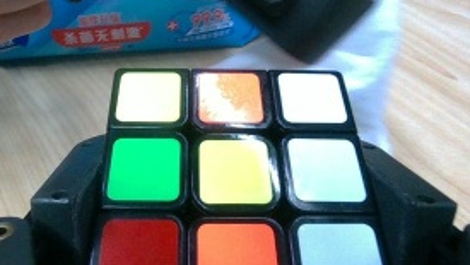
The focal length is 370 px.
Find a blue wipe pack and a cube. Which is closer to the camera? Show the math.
Blue wipe pack: at (139, 21), depth ≈ 22.4 cm
Cube: at (235, 188), depth ≈ 7.9 cm
Depths: 7.9 < 22.4
Closer: cube
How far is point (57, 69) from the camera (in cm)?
24.6
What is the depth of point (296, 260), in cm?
7.0
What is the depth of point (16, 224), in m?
0.066
